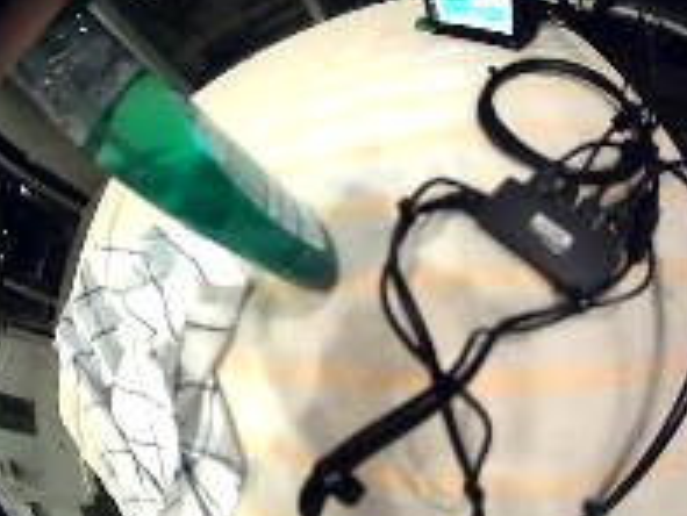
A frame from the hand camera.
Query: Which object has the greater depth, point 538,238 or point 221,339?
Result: point 221,339
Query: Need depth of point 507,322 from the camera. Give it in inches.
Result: 5.4
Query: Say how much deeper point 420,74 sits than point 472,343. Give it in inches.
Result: 4.3
